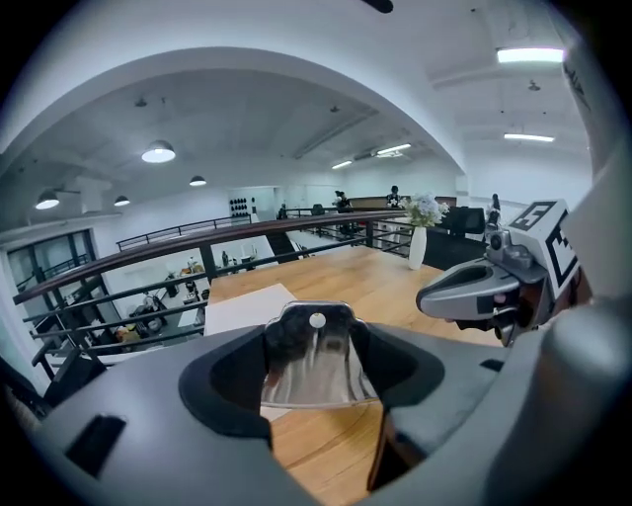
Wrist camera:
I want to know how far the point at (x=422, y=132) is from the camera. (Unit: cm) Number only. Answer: 153.8
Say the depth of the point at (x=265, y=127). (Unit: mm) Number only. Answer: 3343
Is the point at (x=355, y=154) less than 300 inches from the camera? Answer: yes
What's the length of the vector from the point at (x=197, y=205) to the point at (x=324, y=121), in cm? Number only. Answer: 525.9
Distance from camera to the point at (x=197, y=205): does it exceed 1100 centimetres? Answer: no
